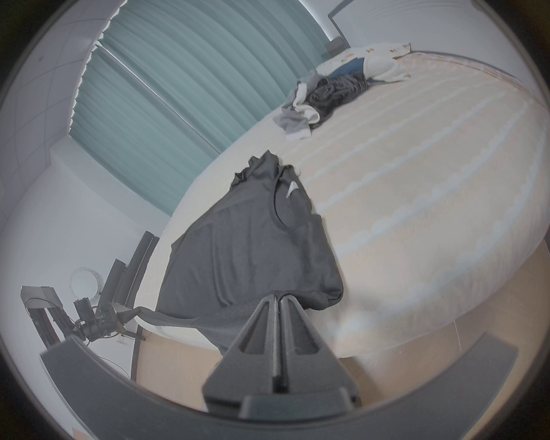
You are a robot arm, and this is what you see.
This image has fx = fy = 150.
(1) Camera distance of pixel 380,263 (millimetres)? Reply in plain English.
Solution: About 123 millimetres from the camera.
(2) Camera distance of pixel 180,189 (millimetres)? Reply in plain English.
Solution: About 2019 millimetres from the camera.
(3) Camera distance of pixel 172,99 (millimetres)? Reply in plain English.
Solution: About 1119 millimetres from the camera.
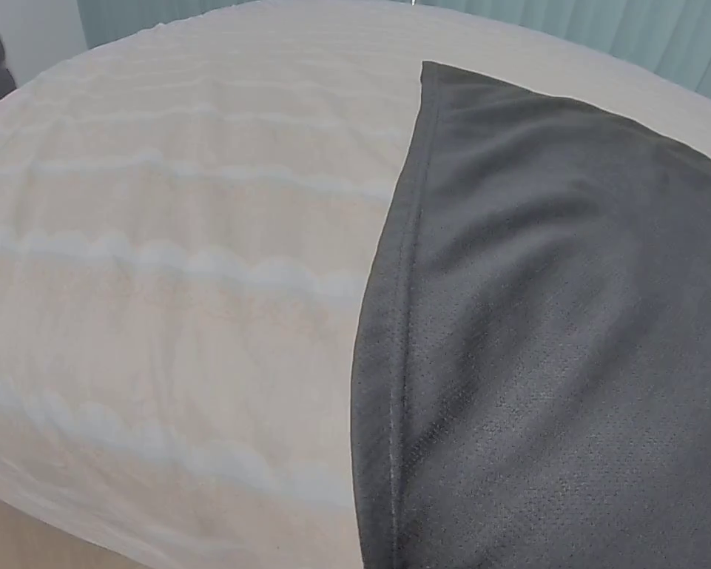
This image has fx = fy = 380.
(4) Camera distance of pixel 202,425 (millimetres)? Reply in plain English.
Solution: About 116 millimetres from the camera.
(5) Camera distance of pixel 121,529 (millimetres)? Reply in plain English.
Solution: About 175 millimetres from the camera.
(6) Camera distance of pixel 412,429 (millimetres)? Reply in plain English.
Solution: About 110 millimetres from the camera.
